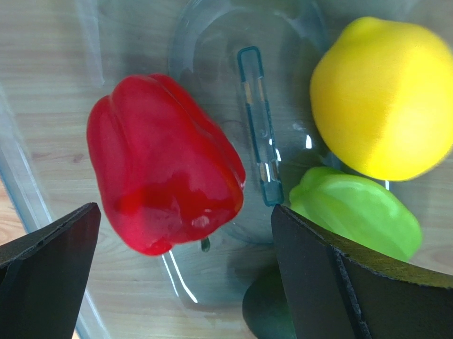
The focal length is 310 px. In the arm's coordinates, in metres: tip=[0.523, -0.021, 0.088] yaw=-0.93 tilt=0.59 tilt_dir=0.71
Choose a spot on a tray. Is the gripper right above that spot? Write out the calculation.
Tray: pixel (1, 127)
Going straight down, the gripper lands at: (185, 211)
Offset right in the picture ≈ -0.134 m
Offset up in the picture ≈ 0.029 m
Picture right, in the arm's axes = (cos(yaw), sin(yaw)) = (cos(-0.93), sin(-0.93)) = (0.598, -0.802)
Picture up, in the arm's axes = (-sin(yaw), cos(yaw)) = (0.802, 0.598)
Move = offset right × picture right + offset up × picture up = -0.134 × (0.598, -0.802) + 0.029 × (0.802, 0.598) = (-0.057, 0.125) m
Goal = tip + move = (0.523, -0.021) + (-0.057, 0.125) = (0.466, 0.104) m
Length of the move = √((-0.057)² + 0.125²) = 0.137 m
Lined up (within 0.02 m)? 0.137 ≥ 0.02, so no
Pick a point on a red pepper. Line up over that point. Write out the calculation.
Red pepper: pixel (164, 163)
Going straight down, the gripper lands at: (185, 211)
Offset right in the picture ≈ -0.008 m
Offset up in the picture ≈ 0.027 m
Picture right, in the arm's axes = (cos(yaw), sin(yaw)) = (cos(-0.93), sin(-0.93)) = (0.598, -0.802)
Picture up, in the arm's axes = (-sin(yaw), cos(yaw)) = (0.802, 0.598)
Move = offset right × picture right + offset up × picture up = -0.008 × (0.598, -0.802) + 0.027 × (0.802, 0.598) = (0.017, 0.023) m
Goal = tip + move = (0.523, -0.021) + (0.017, 0.023) = (0.540, 0.002) m
Length of the move = √(0.017² + 0.023²) = 0.029 m
Lined up to begin with (within 0.02 m)? 0.029 ≥ 0.02, so no
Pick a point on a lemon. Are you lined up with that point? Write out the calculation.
Lemon: pixel (388, 95)
Going straight down, the gripper lands at: (185, 211)
Offset right in the picture ≈ 0.094 m
Offset up in the picture ≈ 0.056 m
Picture right, in the arm's axes = (cos(yaw), sin(yaw)) = (cos(-0.93), sin(-0.93)) = (0.598, -0.802)
Picture up, in the arm's axes = (-sin(yaw), cos(yaw)) = (0.802, 0.598)
Move = offset right × picture right + offset up × picture up = 0.094 × (0.598, -0.802) + 0.056 × (0.802, 0.598) = (0.101, -0.042) m
Goal = tip + move = (0.523, -0.021) + (0.101, -0.042) = (0.624, -0.063) m
Length of the move = √(0.101² + (-0.042)²) = 0.109 m
Lined up (within 0.02 m)? 0.109 ≥ 0.02, so no
